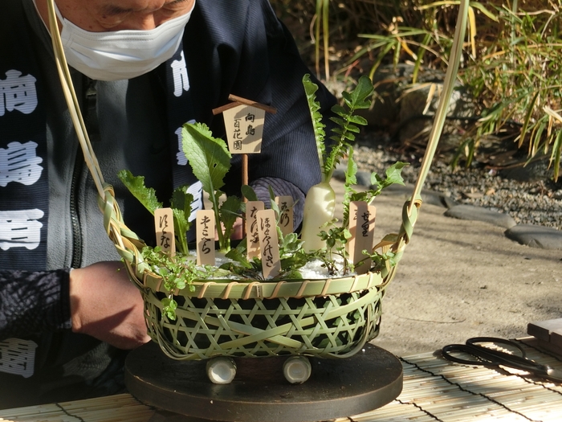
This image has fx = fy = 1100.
Relative to the camera, the wooden sign post @ [244, 128] sits at a depth of one hundred eight centimetres.
Of the black scissor handle @ [491, 354] and the handwritten label @ [361, 234], the camera is closer to the handwritten label.
From the viewpoint of this photo, point [124, 100] is one hundred thirty-two centimetres away.
From where the picture was taken, point [158, 141] is about one hundred thirty-five centimetres away.
The photo places point [86, 254] at a depth of one hundred twenty-nine centimetres.
